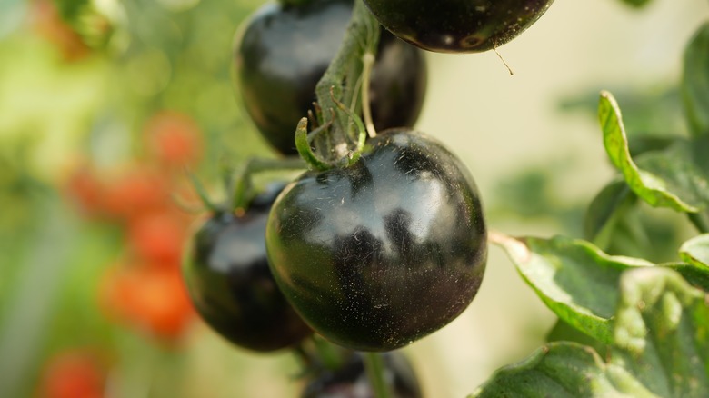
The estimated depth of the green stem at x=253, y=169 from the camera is 33 centimetres.
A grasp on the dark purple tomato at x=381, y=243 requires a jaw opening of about 5 centimetres.
